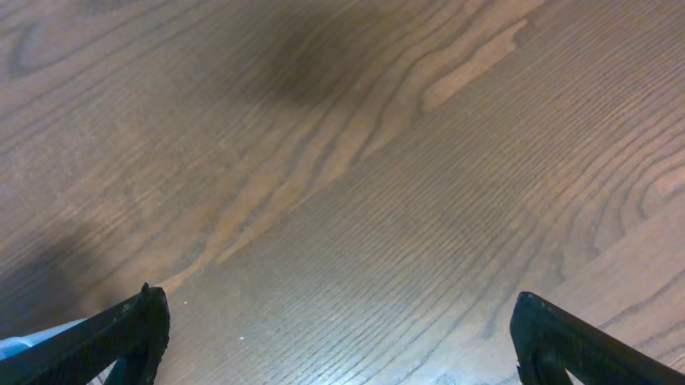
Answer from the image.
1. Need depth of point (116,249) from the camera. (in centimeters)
29.6 centimeters.
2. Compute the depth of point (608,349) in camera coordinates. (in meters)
0.064 meters.
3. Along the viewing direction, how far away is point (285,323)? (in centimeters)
28.5 centimeters.
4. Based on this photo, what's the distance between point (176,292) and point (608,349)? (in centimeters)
30.0 centimeters.
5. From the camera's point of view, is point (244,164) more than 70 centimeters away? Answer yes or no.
No.
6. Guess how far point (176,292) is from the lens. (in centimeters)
29.1 centimeters.
